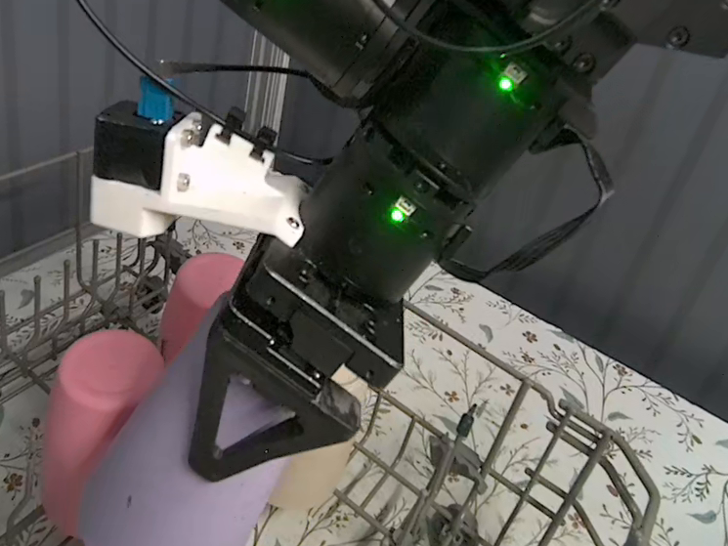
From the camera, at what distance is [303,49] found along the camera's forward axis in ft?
0.752

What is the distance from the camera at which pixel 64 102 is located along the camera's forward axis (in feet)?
2.071

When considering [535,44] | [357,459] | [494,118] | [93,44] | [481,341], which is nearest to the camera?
[535,44]

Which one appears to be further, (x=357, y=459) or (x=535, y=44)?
(x=357, y=459)

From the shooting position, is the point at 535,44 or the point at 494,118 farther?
the point at 494,118

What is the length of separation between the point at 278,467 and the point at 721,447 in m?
0.534

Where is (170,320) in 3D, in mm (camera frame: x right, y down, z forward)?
(-135, 30, 448)

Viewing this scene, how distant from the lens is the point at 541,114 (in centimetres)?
23.7

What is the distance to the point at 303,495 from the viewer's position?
1.538ft

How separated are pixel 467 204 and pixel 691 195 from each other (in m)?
0.514

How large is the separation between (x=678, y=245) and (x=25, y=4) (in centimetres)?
67.3

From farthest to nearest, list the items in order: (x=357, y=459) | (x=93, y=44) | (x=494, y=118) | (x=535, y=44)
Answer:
1. (x=93, y=44)
2. (x=357, y=459)
3. (x=494, y=118)
4. (x=535, y=44)

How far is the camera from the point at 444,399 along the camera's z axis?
2.082 feet

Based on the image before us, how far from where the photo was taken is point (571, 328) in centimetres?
80.8

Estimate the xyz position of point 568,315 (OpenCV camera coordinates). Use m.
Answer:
(0.237, 0.043, 0.805)

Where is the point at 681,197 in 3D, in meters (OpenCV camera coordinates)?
(0.316, -0.074, 0.686)

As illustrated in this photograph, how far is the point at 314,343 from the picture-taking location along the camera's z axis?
0.245m

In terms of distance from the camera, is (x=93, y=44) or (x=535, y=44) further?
(x=93, y=44)

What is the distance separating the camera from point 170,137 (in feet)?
0.820

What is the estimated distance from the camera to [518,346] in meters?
0.723

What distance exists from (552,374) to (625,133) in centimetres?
24.2

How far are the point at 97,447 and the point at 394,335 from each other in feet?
0.666

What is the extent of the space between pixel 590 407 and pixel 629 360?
0.141 metres
